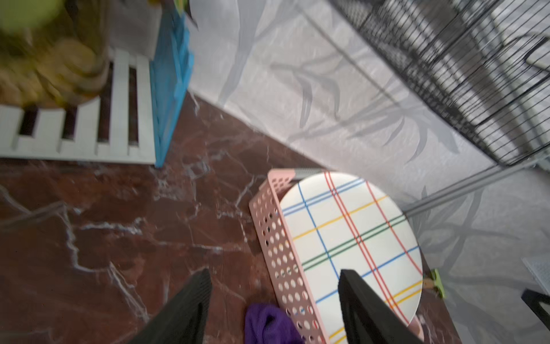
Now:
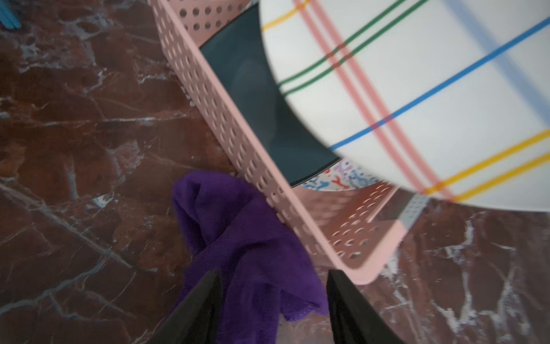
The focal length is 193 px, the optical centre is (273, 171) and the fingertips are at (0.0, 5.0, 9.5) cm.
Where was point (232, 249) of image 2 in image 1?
out of view
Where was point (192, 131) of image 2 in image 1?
[242, 263]
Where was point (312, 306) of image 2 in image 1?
out of view
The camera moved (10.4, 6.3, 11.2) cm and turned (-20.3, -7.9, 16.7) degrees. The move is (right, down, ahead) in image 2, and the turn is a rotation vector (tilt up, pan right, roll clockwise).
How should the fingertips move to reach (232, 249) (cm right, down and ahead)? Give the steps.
Same point in image 1: out of view, so can't triangulate
Depth by eye ≈ 14.7 cm
Right of the camera ≈ -3.1 cm
Down from the camera ≈ 5.6 cm
From the fingertips = (right, down, depth) - fingertips = (-3.1, 5.6, 14.7) - (0.0, 5.0, 9.5) = (-3.1, 0.6, 5.2) cm
Between the fingers? no
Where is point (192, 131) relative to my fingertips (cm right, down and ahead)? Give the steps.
Same point in image 1: (242, 263)
Lens distortion: small
Corrected for the turn = (242, 263) rotated by (20.3, 7.9, -16.7) degrees = (286, 190)
Parallax in x = 286 - 192 = 94 px
Pixels from centre = 286 - 273 = 13 px
Depth = (focal length × move right - pixels from centre × move ahead) / parallax = (193 × 10.4 - 13 × 11.2) / 94 = (2007.2 - 145.6) / 94 = 1861.6 / 94 = 19.8 cm
Right of the camera ≈ -8.4 cm
Down from the camera ≈ -3.8 cm
From the fingertips = (right, down, depth) - fingertips = (-8.4, -3.8, 19.8) - (0.0, 5.0, 9.5) = (-8.4, -8.8, 10.3) cm
Between the fingers? no
